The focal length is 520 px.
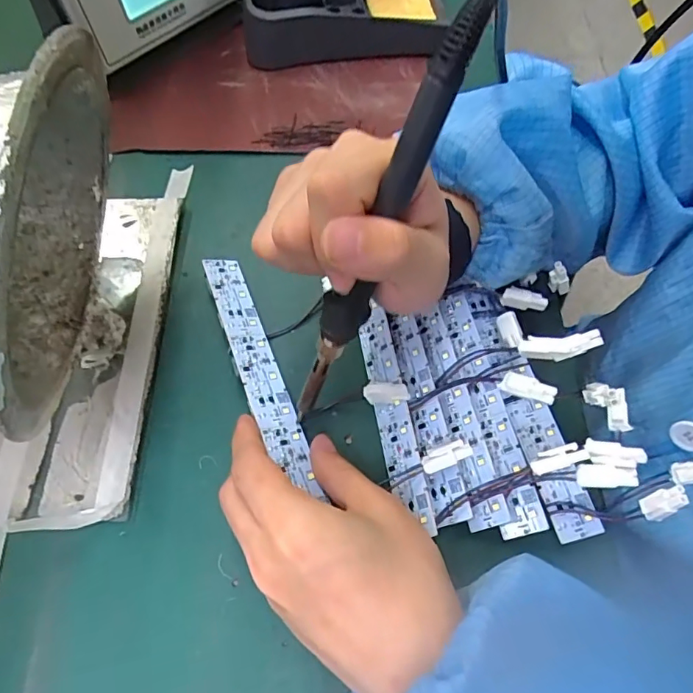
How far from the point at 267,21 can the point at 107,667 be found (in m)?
0.446

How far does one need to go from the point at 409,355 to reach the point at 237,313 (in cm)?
10.9

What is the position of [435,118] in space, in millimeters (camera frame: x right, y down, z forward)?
(31, -79, 181)

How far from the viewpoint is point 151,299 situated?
338 millimetres

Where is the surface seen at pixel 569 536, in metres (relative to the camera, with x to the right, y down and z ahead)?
(0.117, 0.099, 0.272)

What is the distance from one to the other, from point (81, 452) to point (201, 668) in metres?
0.131

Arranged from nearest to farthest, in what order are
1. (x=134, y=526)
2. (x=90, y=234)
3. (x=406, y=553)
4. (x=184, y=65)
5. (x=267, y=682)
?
(x=406, y=553)
(x=267, y=682)
(x=134, y=526)
(x=90, y=234)
(x=184, y=65)

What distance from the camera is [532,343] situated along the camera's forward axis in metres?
0.276

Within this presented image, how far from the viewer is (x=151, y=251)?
35.4cm

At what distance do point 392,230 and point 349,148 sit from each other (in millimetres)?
46

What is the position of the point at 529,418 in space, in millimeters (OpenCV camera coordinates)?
(105, 41, 300)

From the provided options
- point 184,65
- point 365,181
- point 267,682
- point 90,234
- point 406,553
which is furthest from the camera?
point 184,65

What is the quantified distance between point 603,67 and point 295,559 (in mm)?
1868

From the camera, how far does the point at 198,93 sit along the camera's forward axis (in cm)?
43.1

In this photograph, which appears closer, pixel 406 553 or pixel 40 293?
pixel 406 553

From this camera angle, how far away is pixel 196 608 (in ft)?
0.871

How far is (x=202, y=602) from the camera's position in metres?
0.266

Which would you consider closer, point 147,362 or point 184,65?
point 147,362

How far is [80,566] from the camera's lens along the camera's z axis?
0.889ft

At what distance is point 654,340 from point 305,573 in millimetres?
296

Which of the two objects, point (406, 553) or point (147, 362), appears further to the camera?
point (147, 362)

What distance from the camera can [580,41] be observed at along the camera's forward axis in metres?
1.684

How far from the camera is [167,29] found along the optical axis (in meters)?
0.426
